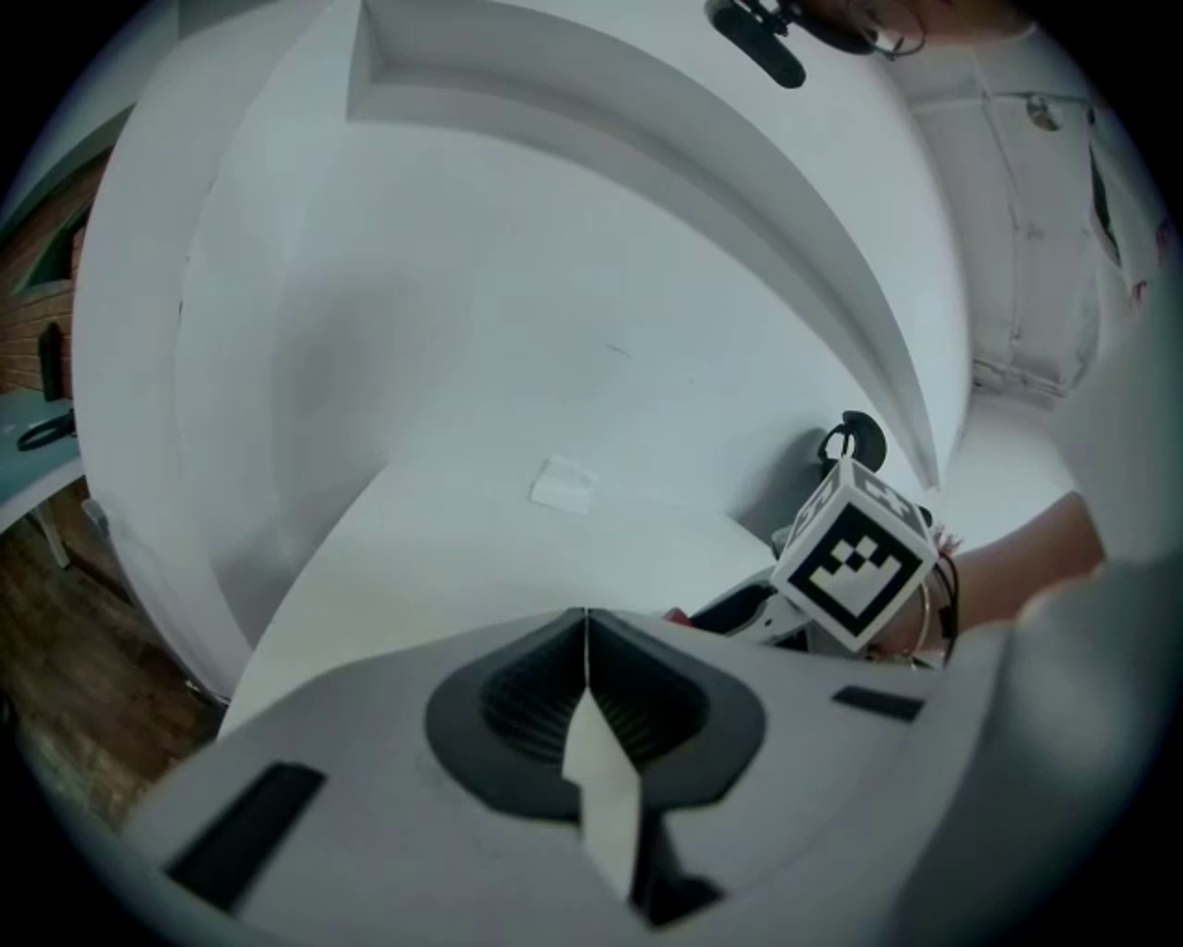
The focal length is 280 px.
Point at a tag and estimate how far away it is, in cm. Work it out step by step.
Position in the image: (561, 487)
Edge pixels: (536, 475), (595, 495)
Size in the image = √((595 − 536)² + (495 − 475)²) = 62 px
Real size ≈ 12.3 cm
Distance from the camera = focal length × real size / size in the image = 280 × 12.3 / 62 = 55.5 cm
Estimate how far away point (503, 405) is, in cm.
43.7
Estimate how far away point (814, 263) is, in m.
0.489
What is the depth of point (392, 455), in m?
0.404
